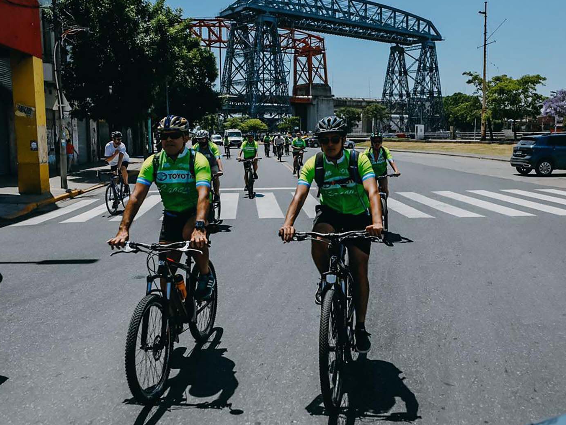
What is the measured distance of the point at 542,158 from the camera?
79.1ft

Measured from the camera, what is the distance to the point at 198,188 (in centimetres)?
473

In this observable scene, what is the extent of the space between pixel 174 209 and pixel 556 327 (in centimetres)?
373

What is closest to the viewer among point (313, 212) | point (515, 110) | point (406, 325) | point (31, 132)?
point (406, 325)

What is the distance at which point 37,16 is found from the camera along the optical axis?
18.9 m

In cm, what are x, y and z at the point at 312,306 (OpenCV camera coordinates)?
(32, 101, 624)

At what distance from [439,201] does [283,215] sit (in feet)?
15.7

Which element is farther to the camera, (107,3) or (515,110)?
(515,110)

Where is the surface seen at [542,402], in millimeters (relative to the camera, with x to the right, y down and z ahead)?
(1759, 1285, 3876)

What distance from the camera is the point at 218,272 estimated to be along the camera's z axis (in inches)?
307

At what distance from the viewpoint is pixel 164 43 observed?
29101 millimetres

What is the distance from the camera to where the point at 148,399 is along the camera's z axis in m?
3.94

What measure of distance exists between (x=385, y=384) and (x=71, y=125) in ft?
105

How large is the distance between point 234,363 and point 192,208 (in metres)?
1.35

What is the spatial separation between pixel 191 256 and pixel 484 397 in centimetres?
255

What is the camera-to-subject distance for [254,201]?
16242 millimetres

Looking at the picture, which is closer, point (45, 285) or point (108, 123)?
point (45, 285)

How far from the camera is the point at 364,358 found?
4.77 meters

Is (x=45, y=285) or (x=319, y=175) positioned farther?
(x=45, y=285)

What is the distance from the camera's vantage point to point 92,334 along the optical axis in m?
5.42

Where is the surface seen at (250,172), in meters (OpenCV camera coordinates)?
(-0.95, -1.16, 17.01)

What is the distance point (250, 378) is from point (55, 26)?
2184cm

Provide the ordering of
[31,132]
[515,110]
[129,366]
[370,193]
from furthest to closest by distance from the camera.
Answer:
[515,110] → [31,132] → [370,193] → [129,366]
